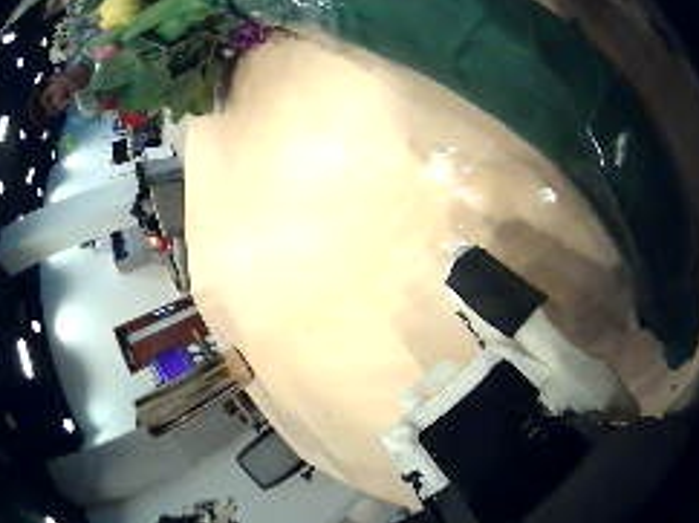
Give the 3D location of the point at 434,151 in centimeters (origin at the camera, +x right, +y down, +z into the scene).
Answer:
(3.8, -4.7, 8.6)

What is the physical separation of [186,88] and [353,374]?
28.6 cm

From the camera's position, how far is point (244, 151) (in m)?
0.176

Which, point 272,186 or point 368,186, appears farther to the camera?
point 272,186

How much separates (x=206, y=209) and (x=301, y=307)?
0.772 feet

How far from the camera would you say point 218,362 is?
42.7 centimetres

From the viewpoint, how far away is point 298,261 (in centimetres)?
17.6

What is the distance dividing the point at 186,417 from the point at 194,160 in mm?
512

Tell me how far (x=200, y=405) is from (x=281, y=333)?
0.342 metres

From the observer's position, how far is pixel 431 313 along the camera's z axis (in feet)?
0.382

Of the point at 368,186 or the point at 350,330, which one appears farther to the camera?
the point at 350,330

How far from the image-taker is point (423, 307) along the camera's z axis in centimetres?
11.9

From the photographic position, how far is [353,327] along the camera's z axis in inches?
6.39

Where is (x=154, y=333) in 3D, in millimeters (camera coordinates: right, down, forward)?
(-3492, 1398, 2983)

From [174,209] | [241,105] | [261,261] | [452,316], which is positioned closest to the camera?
[452,316]

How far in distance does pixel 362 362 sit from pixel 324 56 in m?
0.217

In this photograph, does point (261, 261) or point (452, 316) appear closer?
point (452, 316)

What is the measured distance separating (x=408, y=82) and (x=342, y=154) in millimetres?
52

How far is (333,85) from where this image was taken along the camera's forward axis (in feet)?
0.326

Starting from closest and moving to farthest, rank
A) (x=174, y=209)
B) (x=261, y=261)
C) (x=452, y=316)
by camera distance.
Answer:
(x=452, y=316)
(x=261, y=261)
(x=174, y=209)

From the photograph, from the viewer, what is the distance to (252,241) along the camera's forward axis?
0.719 feet

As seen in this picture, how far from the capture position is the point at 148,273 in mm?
3323

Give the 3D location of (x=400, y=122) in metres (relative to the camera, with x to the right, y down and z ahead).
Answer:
(0.024, -0.064, 0.089)
